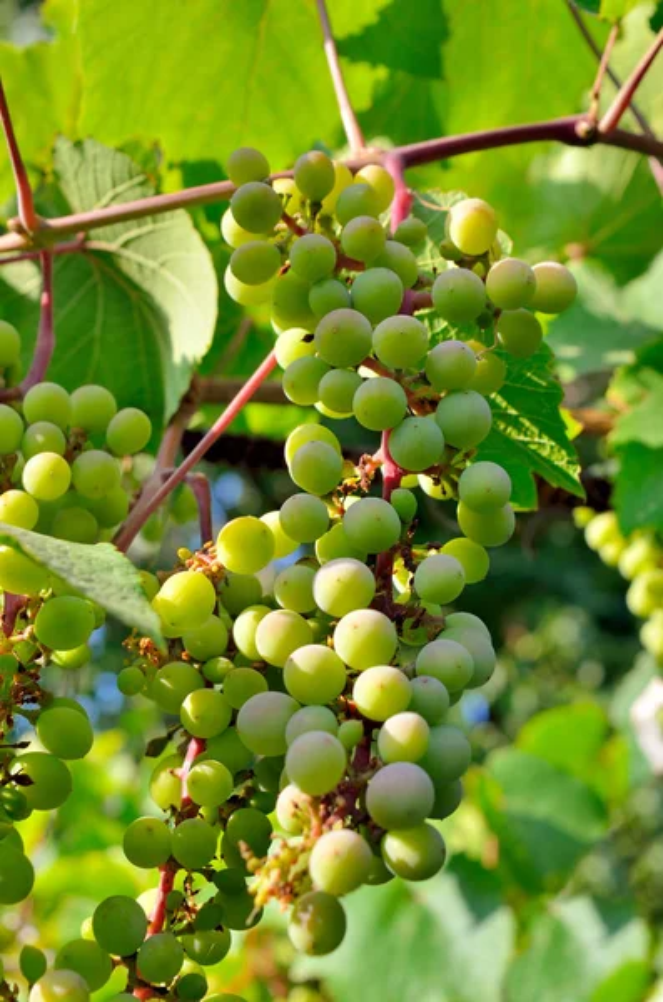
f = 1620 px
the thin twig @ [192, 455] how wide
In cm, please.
approx. 0.3 cm

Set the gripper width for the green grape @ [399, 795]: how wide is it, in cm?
approx. 1.3 cm

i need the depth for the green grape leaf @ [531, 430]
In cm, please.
approx. 41.7 cm

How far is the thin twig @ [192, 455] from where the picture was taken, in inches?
approx. 15.8 in

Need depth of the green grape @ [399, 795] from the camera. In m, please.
approx. 0.297 m

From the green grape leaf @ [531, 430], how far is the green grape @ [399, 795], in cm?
approx. 14.5 cm

